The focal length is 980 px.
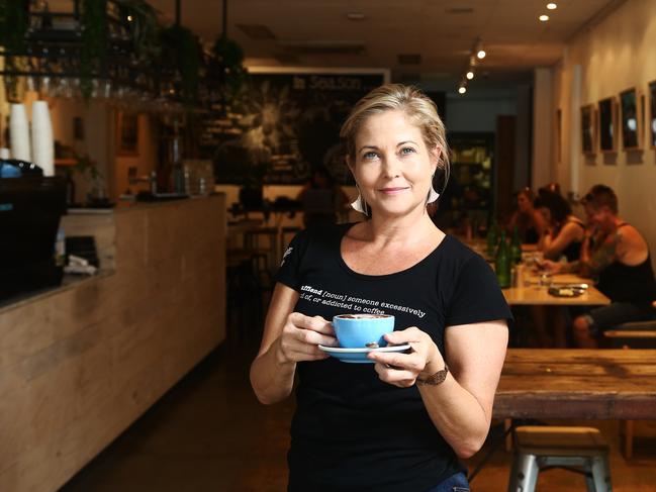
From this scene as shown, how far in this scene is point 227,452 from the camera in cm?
531

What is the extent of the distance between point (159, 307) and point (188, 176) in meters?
1.75

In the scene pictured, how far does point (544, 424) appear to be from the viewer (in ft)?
17.9

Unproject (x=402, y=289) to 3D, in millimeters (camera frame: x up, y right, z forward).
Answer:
(-84, 144, 1884)

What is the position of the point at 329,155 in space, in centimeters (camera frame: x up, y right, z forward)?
(139, 2, 1496)

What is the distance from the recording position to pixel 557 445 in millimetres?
3277

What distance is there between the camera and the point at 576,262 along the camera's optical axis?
719 centimetres

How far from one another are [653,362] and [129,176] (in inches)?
420

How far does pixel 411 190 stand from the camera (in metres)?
1.91

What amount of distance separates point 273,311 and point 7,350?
6.64 feet

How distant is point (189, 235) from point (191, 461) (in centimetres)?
223

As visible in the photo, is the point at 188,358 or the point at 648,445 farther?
the point at 188,358

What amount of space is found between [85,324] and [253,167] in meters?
9.90

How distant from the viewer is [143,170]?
45.7 ft

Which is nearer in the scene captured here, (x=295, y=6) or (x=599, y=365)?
(x=599, y=365)

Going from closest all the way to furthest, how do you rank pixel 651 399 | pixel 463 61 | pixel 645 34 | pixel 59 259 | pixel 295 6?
pixel 651 399 < pixel 59 259 < pixel 645 34 < pixel 295 6 < pixel 463 61

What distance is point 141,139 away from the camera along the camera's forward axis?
13.8 metres

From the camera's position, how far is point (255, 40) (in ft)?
39.9

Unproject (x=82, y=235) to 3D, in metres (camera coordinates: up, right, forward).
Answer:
(0.05, -1.29, 5.14)

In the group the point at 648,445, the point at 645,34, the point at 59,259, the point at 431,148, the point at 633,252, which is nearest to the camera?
the point at 431,148

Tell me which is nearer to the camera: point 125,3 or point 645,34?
point 125,3

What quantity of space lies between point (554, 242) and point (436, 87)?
12.6m

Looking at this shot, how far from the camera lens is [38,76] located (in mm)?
5645
